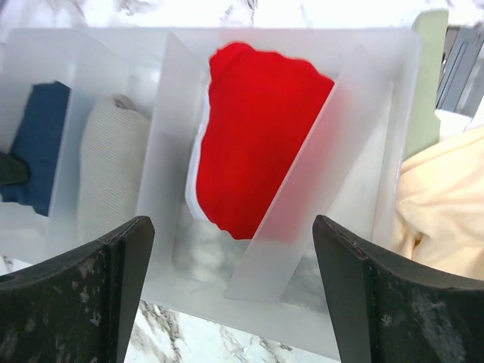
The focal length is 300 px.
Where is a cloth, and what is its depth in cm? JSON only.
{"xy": [35, 145], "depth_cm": 23.6}
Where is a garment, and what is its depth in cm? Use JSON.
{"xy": [116, 131], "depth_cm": 20.6}
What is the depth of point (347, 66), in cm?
17.7
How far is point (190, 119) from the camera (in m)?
0.233
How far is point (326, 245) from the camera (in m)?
0.125
